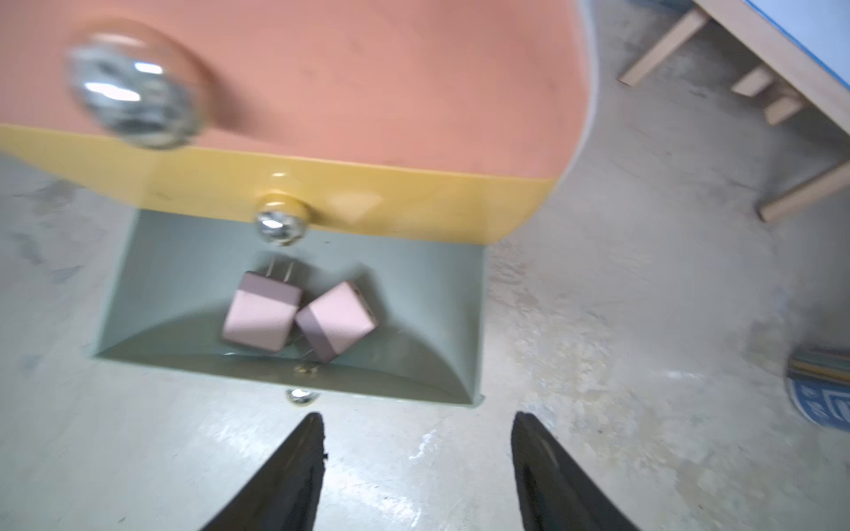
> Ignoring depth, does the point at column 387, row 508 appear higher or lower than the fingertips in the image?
lower
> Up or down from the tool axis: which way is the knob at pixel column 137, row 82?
up
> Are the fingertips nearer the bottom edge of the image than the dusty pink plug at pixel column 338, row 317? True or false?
true
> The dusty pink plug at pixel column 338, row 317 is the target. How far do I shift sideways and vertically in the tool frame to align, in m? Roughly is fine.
0.06m to the left; 0.04m down
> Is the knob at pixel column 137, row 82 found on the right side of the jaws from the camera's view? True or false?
false
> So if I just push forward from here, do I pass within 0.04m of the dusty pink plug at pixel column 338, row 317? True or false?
false
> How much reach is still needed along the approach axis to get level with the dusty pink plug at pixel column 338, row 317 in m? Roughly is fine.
0.12m
